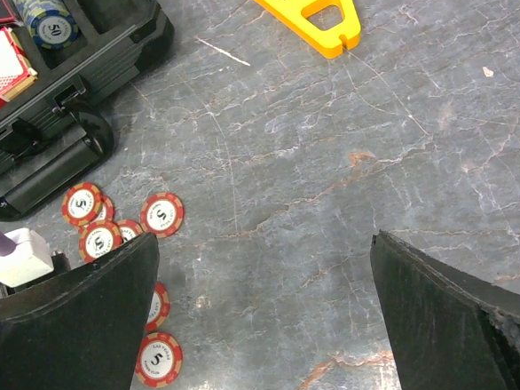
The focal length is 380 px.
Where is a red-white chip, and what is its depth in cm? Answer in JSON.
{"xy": [82, 199], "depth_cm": 34.4}
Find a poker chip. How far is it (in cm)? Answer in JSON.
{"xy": [163, 211], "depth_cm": 32.7}
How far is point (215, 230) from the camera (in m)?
0.32
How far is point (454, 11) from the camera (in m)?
0.33
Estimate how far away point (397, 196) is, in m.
0.29
